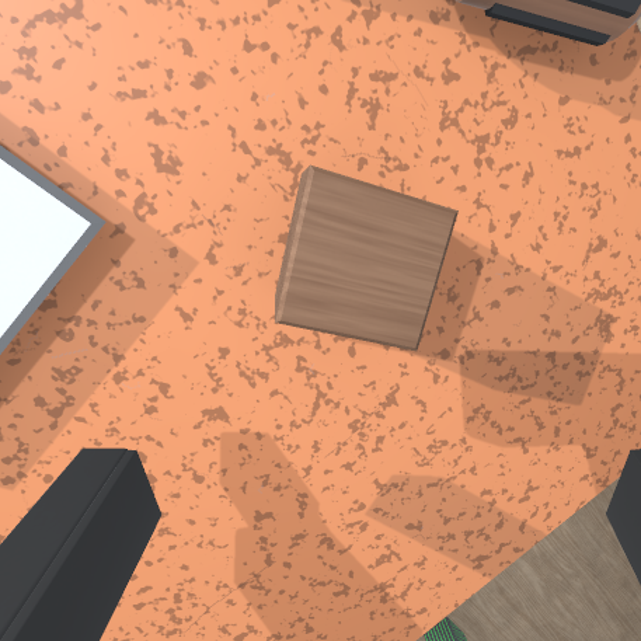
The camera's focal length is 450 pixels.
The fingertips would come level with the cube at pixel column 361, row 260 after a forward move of 0.9 in.
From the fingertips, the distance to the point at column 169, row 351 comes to 2.7 in.
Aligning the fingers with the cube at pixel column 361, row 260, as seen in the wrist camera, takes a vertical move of 1.6 in up.
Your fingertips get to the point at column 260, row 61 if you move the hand 1.2 in to the left, 3.0 in up and 2.4 in forward.
